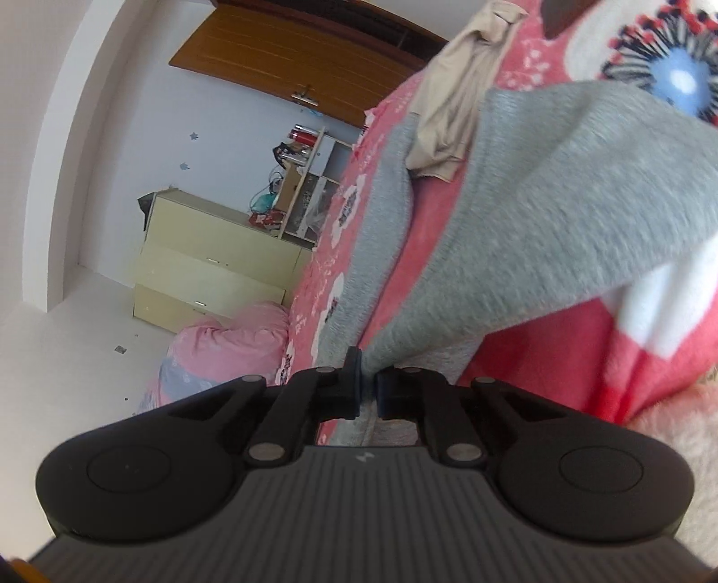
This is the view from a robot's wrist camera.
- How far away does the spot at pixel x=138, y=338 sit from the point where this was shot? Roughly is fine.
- about 2.3m
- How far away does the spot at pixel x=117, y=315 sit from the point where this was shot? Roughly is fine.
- about 2.5m
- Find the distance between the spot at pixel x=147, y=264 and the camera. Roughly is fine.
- about 2.2m
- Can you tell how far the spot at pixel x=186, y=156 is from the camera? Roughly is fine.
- about 2.4m
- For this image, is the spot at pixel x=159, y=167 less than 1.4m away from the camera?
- no
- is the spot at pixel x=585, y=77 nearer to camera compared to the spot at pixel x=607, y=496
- no
